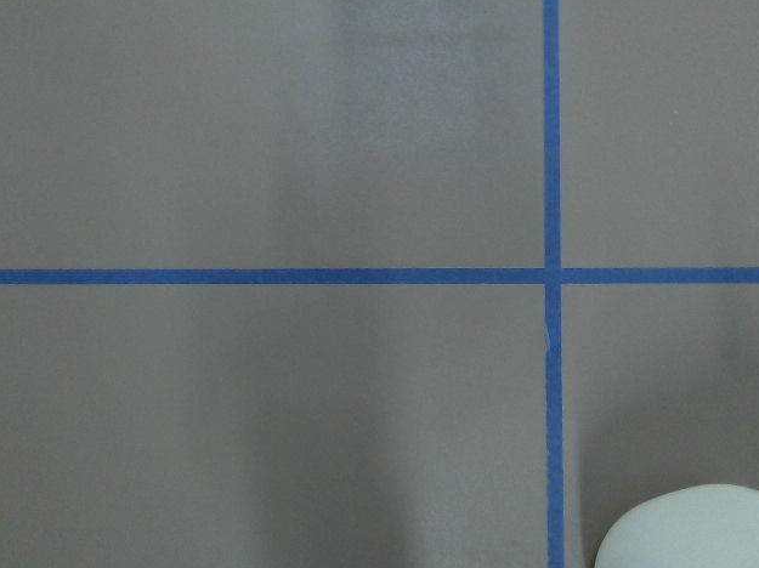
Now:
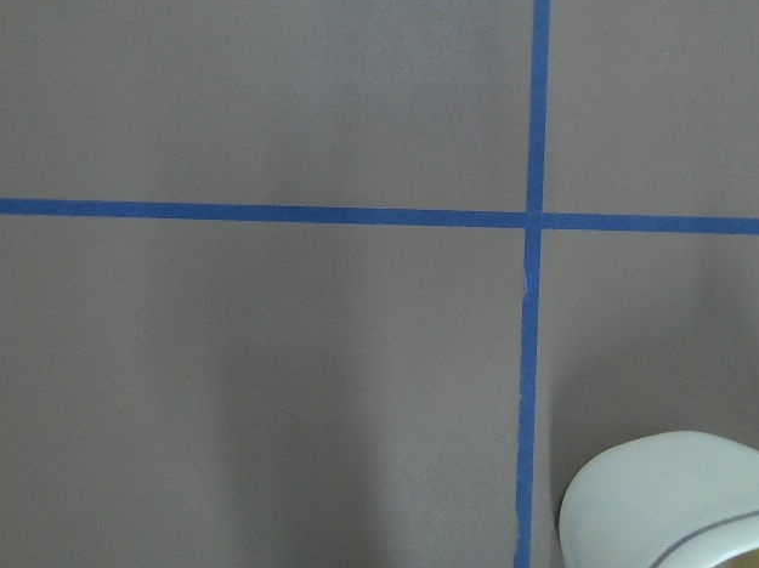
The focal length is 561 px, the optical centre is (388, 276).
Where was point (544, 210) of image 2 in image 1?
[563, 266]
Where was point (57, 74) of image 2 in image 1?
[91, 150]
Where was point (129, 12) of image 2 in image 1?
[159, 90]
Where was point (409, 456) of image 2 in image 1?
[438, 516]
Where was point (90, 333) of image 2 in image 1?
[121, 397]
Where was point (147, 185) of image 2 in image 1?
[176, 252]
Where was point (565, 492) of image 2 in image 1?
[597, 550]
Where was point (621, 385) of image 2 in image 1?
[648, 438]
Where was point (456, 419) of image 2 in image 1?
[483, 476]
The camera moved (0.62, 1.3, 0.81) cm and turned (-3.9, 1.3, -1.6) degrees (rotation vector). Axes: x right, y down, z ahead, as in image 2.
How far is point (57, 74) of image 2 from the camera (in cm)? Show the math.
In image 1: (91, 150)
Lens distortion: small
With the camera's turn undone = (91, 150) rotated by (3.9, -1.3, 1.6) degrees = (73, 99)
Disparity in y = 99 - 74 = 25 px
Pixels from centre = 99 - 276 = -177 px
Depth = (focal length × move down - pixels from centre × move ahead) / disparity = (561 × 1.3 - (-177) × 0.81) / 25 = (729.3 - (-143.37)) / 25 = 872.67 / 25 = 34.9 cm
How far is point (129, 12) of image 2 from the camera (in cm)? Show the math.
In image 1: (159, 90)
Lens distortion: small
With the camera's turn undone = (159, 90) rotated by (3.9, -1.3, 1.6) degrees = (144, 38)
Disparity in y = 38 - 12 = 26 px
Pixels from centre = 38 - 276 = -238 px
Depth = (focal length × move down - pixels from centre × move ahead) / disparity = (561 × 1.3 - (-238) × 0.81) / 26 = (729.3 - (-192.78)) / 26 = 922.08 / 26 = 35.5 cm
